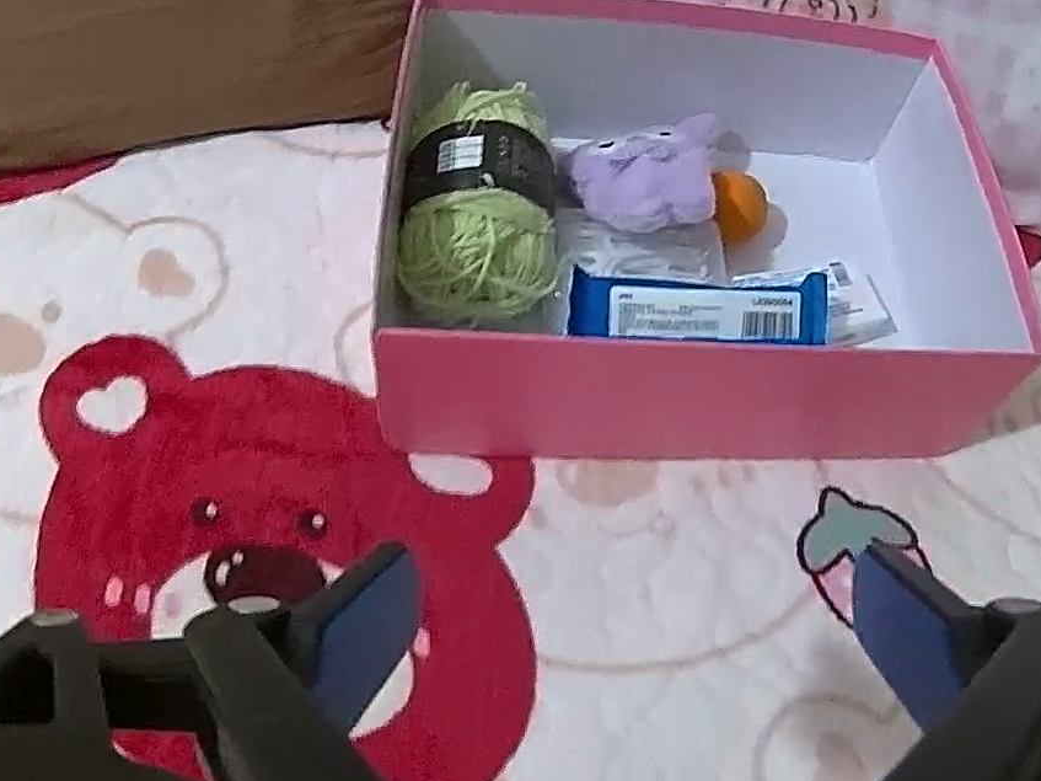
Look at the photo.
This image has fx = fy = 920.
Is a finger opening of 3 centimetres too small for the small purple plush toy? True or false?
True
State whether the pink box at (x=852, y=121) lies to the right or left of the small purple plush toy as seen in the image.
right
